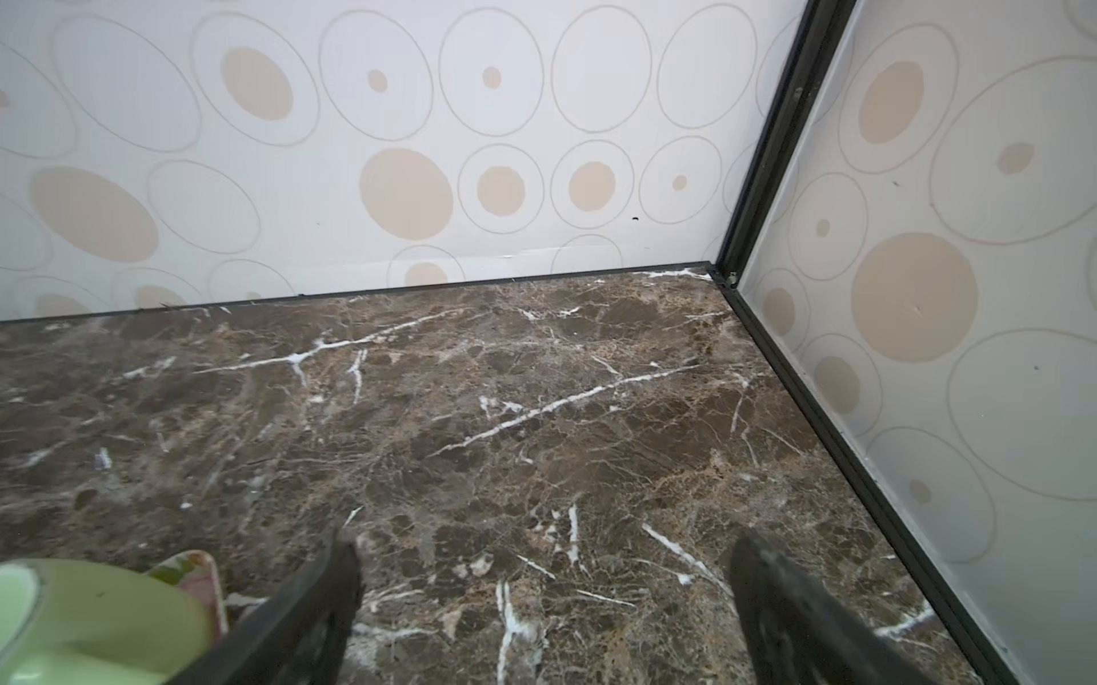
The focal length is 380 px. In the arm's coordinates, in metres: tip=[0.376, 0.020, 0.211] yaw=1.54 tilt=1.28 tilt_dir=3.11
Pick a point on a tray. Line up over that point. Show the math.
Tray: pixel (193, 569)
Spot straight below the gripper: (550, 682)
Error right in the picture ≈ -0.246 m
Error up in the picture ≈ 0.057 m
Picture right, in the arm's axes = (cos(yaw), sin(yaw)) = (cos(1.54), sin(1.54)) = (0.031, 1.000)
Picture up, in the arm's axes = (-sin(yaw), cos(yaw)) = (-1.000, 0.031)
Move = error right × picture right + error up × picture up = -0.246 × (0.031, 1.000) + 0.057 × (-1.000, 0.031) = (-0.065, -0.244) m
New position = tip + move = (0.376, 0.020) + (-0.065, -0.244) = (0.311, -0.224) m
Distance to move = √((-0.065)² + (-0.244)²) = 0.253 m
Lined up to begin with (within 0.02 m)? 0.253 ≥ 0.02, so no
